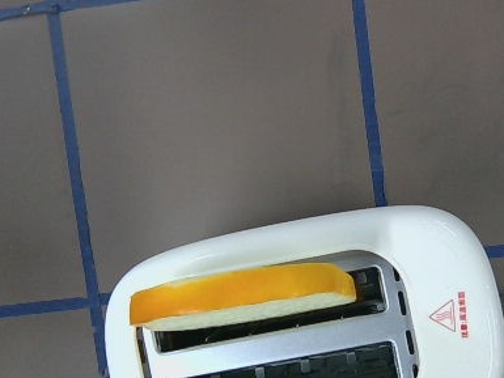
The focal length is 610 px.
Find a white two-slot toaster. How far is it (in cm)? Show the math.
Position in the image: (392, 365)
Endpoints: (110, 375), (499, 301)
Span in the image = sqrt((499 - 110)^2 + (375 - 301)^2) = 396 px
Physical span ≈ 21.5 cm
Depth = focal length * physical span / span in the image = 610 * 21.5 / 396 = 33.1 cm
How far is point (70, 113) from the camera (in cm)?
48.6
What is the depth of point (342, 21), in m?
0.473
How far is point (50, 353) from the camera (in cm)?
50.2
